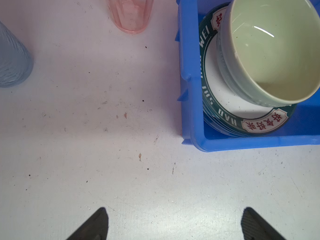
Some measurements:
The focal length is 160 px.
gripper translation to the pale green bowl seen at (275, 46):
Right 16.3 centimetres / up 8.4 centimetres / forward 21.5 centimetres.
